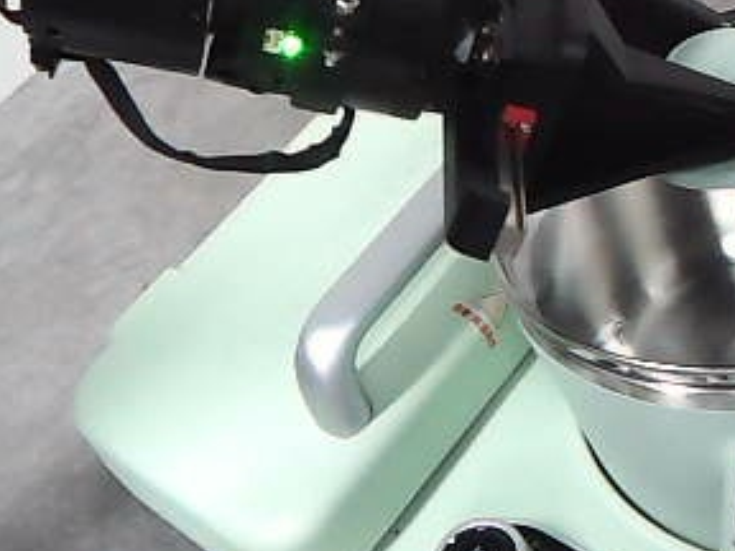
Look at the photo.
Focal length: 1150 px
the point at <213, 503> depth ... 0.42 m
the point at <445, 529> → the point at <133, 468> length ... 0.13 m
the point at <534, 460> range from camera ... 0.42 m
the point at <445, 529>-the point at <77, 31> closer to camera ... the point at <77, 31>
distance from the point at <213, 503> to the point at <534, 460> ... 0.12 m
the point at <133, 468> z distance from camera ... 0.45 m
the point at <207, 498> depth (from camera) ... 0.42 m
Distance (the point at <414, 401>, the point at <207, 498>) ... 0.08 m
